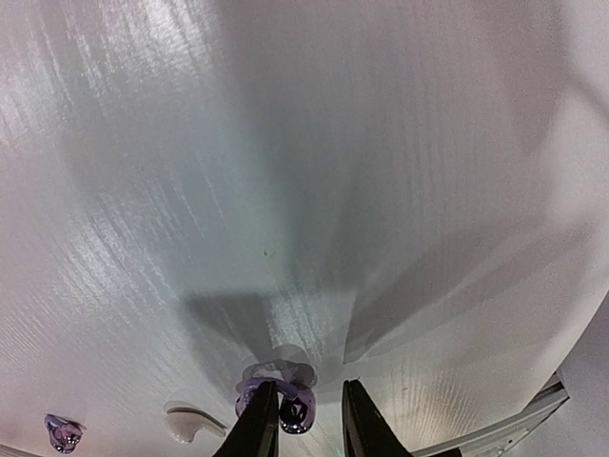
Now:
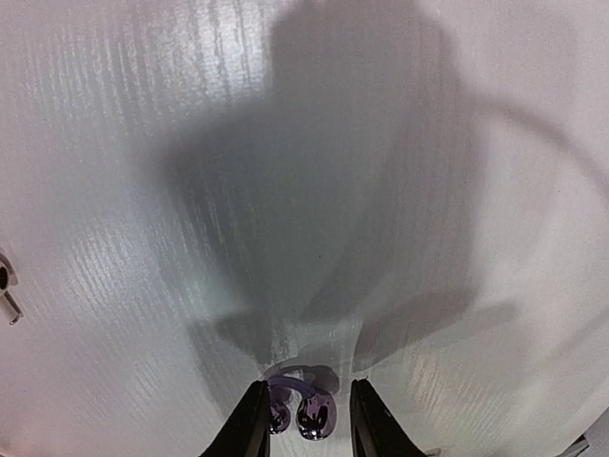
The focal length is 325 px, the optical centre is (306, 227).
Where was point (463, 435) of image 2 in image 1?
[199, 388]
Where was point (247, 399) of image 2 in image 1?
on the gripper
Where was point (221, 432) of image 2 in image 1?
on the gripper
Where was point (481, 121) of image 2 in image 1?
out of view
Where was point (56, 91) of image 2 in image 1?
out of view
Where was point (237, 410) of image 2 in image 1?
on the gripper
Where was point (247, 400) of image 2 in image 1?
on the gripper
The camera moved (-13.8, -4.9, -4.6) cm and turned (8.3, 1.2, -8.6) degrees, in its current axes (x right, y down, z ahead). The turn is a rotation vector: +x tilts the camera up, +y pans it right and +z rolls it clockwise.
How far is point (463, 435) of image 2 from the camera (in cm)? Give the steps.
Match in image 1: (199, 388)
Lens distortion: too large to triangulate
Depth by eye ~ 14.0 cm
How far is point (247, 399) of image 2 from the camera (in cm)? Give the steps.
Match in image 1: it moves with the camera, so can't triangulate
Depth by eye ~ 7.9 cm
